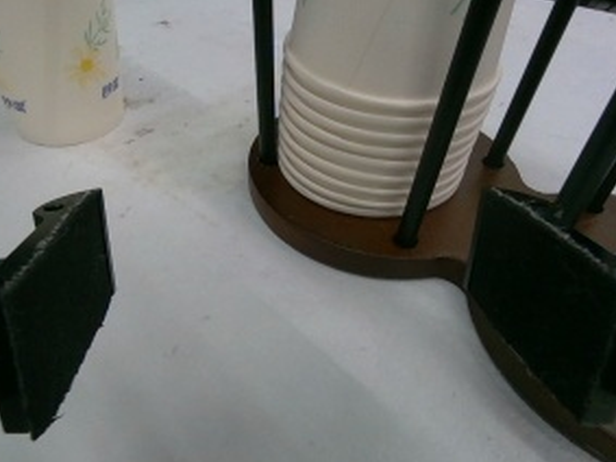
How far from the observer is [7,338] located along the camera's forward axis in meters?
0.06

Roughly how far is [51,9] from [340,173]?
4.89 inches

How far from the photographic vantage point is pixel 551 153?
234 millimetres

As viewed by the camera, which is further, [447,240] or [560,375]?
[447,240]

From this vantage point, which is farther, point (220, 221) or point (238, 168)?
point (238, 168)

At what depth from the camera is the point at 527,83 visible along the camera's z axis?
180 millimetres

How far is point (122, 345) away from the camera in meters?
0.14

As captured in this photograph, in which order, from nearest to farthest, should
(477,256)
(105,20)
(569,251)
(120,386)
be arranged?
(569,251)
(477,256)
(120,386)
(105,20)

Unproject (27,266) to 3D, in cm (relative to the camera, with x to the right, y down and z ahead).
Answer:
(-4.2, 0.5, 6.7)

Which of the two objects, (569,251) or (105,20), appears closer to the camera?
(569,251)

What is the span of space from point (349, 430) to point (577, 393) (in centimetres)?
6.1

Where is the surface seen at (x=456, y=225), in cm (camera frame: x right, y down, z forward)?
(5.1, -0.2, 17.2)

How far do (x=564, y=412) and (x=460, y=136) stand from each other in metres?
0.09

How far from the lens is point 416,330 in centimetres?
15.2

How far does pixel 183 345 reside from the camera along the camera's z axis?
0.458 feet

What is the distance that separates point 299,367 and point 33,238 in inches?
3.37

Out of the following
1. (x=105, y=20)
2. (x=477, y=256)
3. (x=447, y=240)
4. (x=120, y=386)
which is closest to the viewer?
(x=477, y=256)

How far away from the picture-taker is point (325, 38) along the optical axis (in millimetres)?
140

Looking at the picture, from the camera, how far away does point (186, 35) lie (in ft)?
1.02

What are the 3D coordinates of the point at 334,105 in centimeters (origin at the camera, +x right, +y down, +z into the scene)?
(0.7, -3.9, 14.9)

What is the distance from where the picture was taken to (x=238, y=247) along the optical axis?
0.17m

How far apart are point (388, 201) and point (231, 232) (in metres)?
0.06

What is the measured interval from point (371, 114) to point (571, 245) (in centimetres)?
7.7
